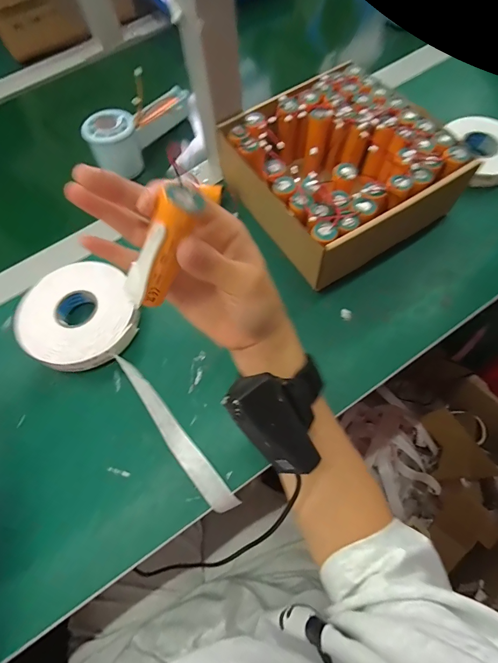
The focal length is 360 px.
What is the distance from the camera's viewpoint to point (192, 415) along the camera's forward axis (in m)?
0.334

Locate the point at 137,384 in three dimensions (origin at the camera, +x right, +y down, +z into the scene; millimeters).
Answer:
(-102, 49, 332)

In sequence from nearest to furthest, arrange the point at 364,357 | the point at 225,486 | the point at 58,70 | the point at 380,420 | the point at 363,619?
the point at 363,619 < the point at 225,486 < the point at 364,357 < the point at 58,70 < the point at 380,420

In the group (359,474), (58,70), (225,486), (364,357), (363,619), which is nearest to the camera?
(363,619)

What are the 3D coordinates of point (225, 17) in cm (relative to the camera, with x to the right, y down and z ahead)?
(-2.0, -26.5, 30.5)

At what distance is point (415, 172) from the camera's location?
1.098 ft

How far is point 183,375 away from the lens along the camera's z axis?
13.74 inches

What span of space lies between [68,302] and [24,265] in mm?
101

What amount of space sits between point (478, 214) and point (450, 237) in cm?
4.4

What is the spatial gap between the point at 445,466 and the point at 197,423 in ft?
2.024

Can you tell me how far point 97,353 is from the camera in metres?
0.336

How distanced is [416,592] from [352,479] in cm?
7.1

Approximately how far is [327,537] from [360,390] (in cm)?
12.7

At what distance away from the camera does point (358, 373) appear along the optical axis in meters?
0.340

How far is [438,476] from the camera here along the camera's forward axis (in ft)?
2.379

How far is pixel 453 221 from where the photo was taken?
1.306ft

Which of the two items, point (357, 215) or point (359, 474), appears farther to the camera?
point (357, 215)

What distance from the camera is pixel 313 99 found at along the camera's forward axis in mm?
383

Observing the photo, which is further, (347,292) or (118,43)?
(118,43)

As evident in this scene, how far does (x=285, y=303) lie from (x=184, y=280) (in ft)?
0.512

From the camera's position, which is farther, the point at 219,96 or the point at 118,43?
the point at 118,43

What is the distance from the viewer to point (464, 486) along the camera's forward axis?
0.732 metres

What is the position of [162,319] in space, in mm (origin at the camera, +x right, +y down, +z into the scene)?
(-88, -12, 370)
